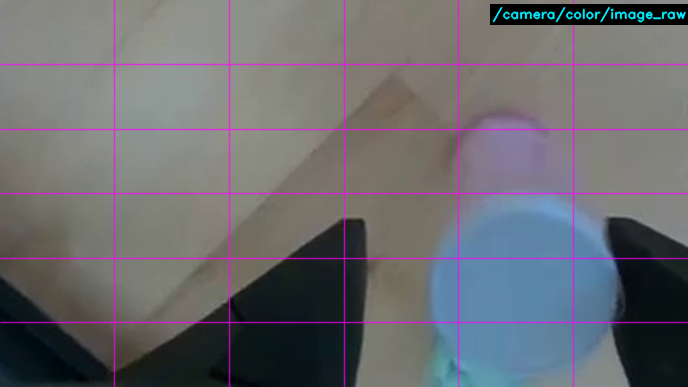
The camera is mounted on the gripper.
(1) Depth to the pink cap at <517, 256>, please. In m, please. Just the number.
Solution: 0.09
